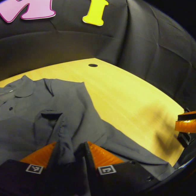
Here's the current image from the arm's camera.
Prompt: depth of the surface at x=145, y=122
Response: Looks like 0.269 metres.

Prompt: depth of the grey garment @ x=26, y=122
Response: Looks like 0.158 metres.

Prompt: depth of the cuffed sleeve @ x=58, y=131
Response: Looks like 0.156 metres.

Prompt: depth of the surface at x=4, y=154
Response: Looks like 0.077 metres.

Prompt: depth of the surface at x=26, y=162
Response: Looks like 0.052 metres.

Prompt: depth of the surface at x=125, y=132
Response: Looks like 0.229 metres.

